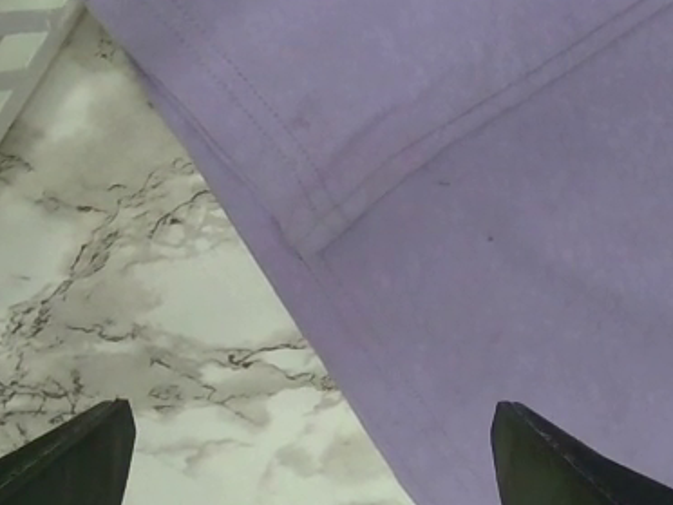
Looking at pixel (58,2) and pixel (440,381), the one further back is pixel (440,381).
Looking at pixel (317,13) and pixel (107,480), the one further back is pixel (317,13).
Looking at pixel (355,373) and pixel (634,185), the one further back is pixel (355,373).
